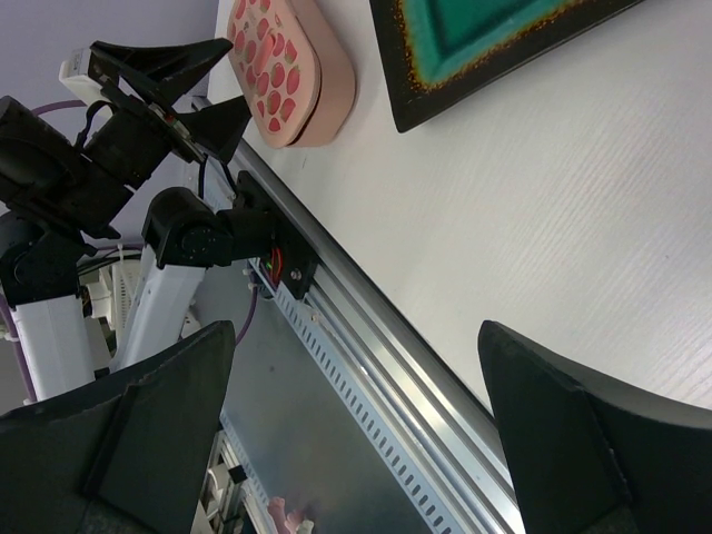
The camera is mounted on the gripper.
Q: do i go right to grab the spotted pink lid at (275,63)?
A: No
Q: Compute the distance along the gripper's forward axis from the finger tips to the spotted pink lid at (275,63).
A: Around 334 millimeters
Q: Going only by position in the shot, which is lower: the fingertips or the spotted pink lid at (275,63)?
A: The fingertips
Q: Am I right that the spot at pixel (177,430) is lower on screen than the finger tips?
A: Yes
